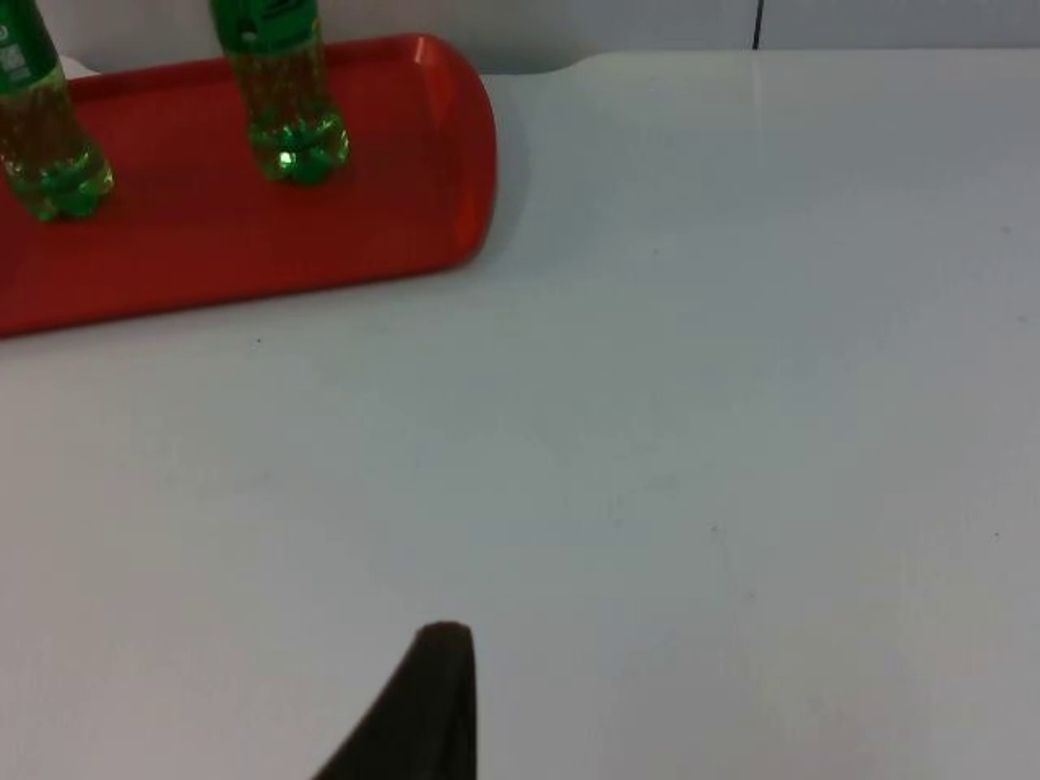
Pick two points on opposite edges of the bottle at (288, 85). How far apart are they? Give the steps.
True size ≈ 5.1 cm
Edge pixels: (243, 96), (325, 77)
Apparent size = √((325 - 243)² + (96 - 77)²) = 84 px
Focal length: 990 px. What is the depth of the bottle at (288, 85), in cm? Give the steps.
Distance = focal length × true size / apparent size = 990 × 5.1 / 84 = 60.1 cm
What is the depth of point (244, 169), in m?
0.666
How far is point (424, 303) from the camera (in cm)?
57.6
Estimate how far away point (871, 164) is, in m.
0.636
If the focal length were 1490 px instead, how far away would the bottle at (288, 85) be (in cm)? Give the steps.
Distance = focal length × true size / apparent size = 1490 × 5.1 / 84 = 90.5 cm
